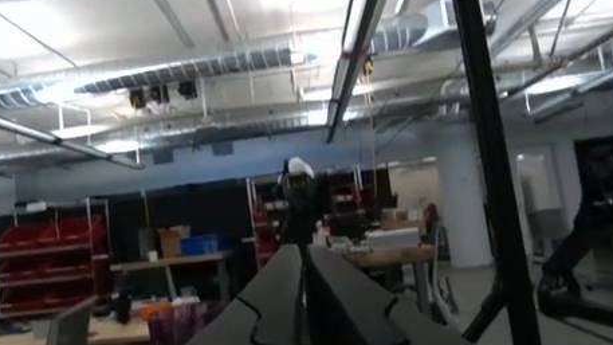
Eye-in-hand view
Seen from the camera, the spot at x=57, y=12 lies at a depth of 3.59 m.
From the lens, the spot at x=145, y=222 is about 5.21 m away.
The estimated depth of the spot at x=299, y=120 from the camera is 5.52 m.
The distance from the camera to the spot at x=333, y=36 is 4.47 m.
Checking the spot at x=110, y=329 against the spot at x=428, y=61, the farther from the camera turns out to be the spot at x=428, y=61.
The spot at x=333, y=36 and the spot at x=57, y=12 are 2.55 m apart.
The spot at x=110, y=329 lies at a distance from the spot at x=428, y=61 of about 4.52 m.
